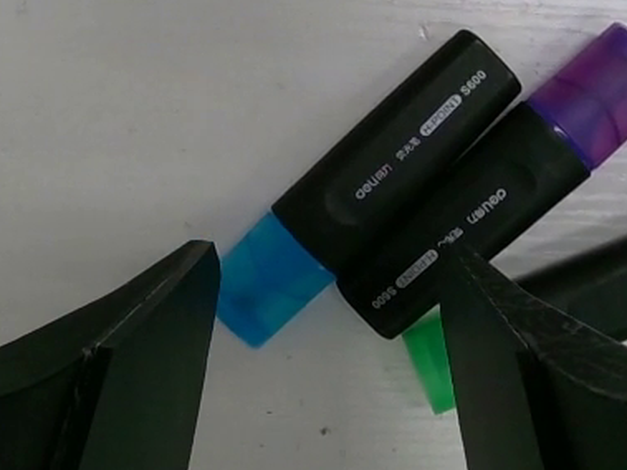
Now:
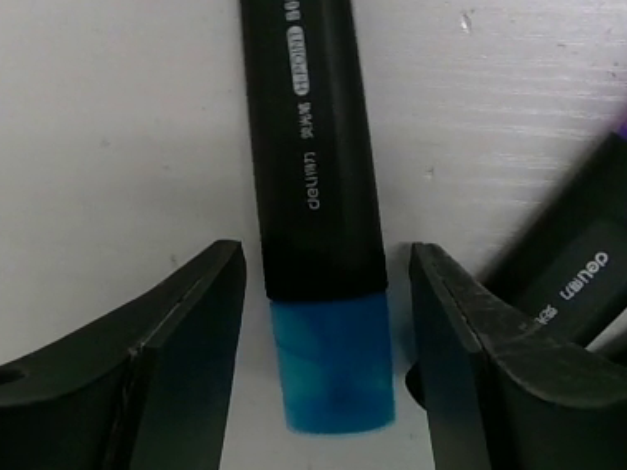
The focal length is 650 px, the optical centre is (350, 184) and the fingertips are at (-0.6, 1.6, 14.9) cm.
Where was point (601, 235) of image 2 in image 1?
[502, 176]
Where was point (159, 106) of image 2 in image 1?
[175, 99]
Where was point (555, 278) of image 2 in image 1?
[463, 206]
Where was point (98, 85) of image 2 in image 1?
[125, 83]
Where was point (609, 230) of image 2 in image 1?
[509, 173]
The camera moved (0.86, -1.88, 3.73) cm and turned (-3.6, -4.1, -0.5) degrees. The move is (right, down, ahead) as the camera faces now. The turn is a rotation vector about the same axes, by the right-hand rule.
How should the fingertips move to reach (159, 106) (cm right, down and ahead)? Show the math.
Same point in image 1: (175, 99)
Lens distortion: small
With the camera's turn undone = (175, 99) rotated by (3.6, 4.1, 0.5) degrees = (223, 57)
Disparity in x = 223 - 159 = 64 px
Pixels from centre = 223 - 350 = -127 px
Depth = (focal length * move right - pixels from centre * move ahead) / disparity = (650 * 0.86 - (-127) * 3.73) / 64 = (559 - (-473.71)) / 64 = 1032.71 / 64 = 16.1 cm
Right of the camera = (x - centre x) * depth / focal length = (159 - 350) * 16.1 / 650 = -4.7 cm
Down from the camera = (y - centre y) * depth / focal length = (106 - 184) * 16.1 / 650 = -1.9 cm
Offset = (right, down, depth) - fingertips = (-4.7, -1.9, 16.1) - (-0.6, 1.6, 14.9) = (-4.1, -3.5, 1.2) cm
Between the fingers? no
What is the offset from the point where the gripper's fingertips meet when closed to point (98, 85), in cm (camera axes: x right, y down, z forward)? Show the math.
Same point in image 1: (125, 83)
Lens distortion: small
With the camera's turn undone = (125, 83) rotated by (3.6, 4.1, 0.5) degrees = (175, 42)
Disparity in x = 175 - 98 = 77 px
Pixels from centre = 175 - 350 = -175 px
Depth = (focal length * move right - pixels from centre * move ahead) / disparity = (650 * 0.86 - (-175) * 3.73) / 77 = (559 - (-652.75)) / 77 = 1211.75 / 77 = 15.7 cm
Right of the camera = (x - centre x) * depth / focal length = (98 - 350) * 15.7 / 650 = -6.1 cm
Down from the camera = (y - centre y) * depth / focal length = (85 - 184) * 15.7 / 650 = -2.4 cm
Offset = (right, down, depth) - fingertips = (-6.1, -2.4, 15.7) - (-0.6, 1.6, 14.9) = (-5.5, -4.0, 0.8) cm
Between the fingers? no
